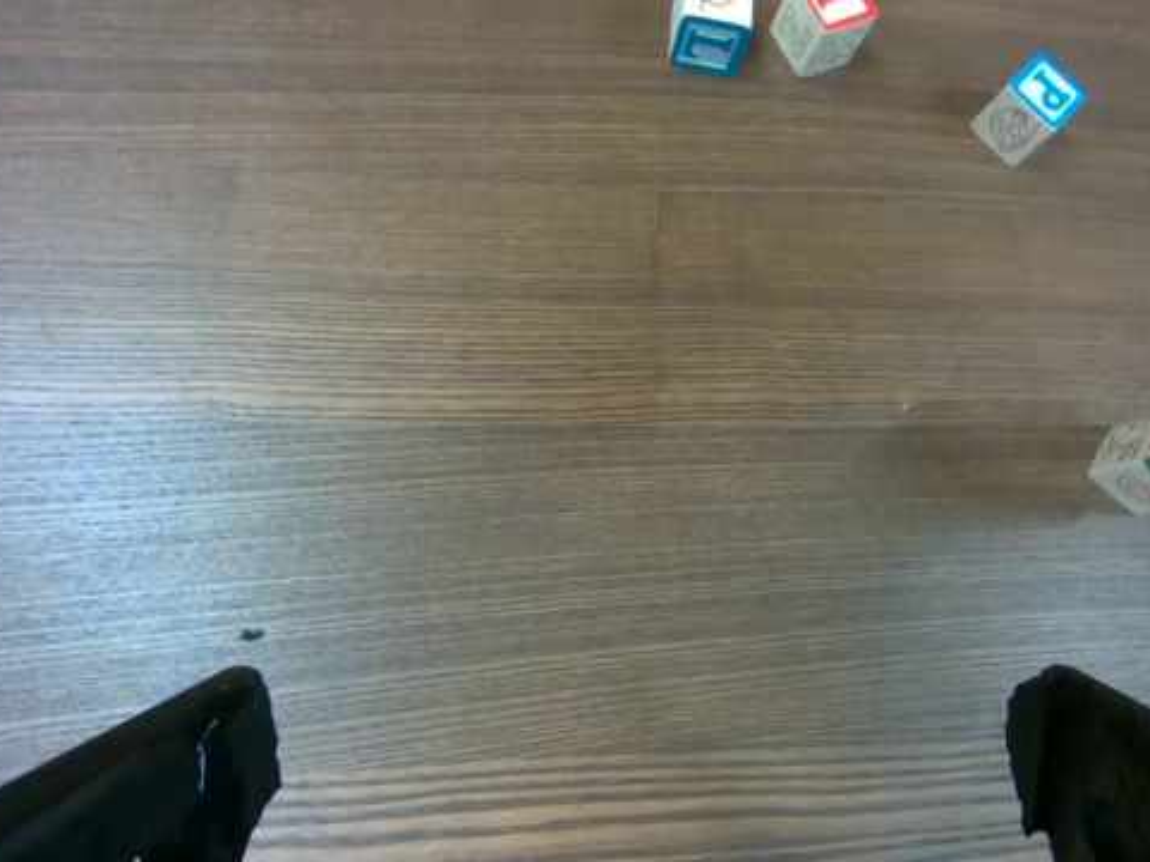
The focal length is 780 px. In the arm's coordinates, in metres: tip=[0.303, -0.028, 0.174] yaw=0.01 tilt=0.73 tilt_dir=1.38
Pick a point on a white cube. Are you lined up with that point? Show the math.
White cube: pixel (815, 51)
Spot straight below the gripper: (555, 662)
Error right in the image ~ 0.102 m
Error up in the image ~ 0.257 m
Image right, in the arm's axes = (cos(yaw), sin(yaw)) = (cos(0.01), sin(0.01)) = (1.000, 0.010)
Image up, in the arm's axes = (-sin(yaw), cos(yaw)) = (-0.010, 1.000)
Move = error right * image right + error up * image up = 0.102 * (1.000, 0.010) + 0.257 * (-0.010, 1.000) = (0.099, 0.258) m
Target = tip + move = (0.303, -0.028) + (0.099, 0.258) = (0.402, 0.230) m
Length of the move = sqrt(0.099**2 + 0.258**2) = 0.276 m
Lined up (within 0.02 m)? 0.276 >= 0.02, so no
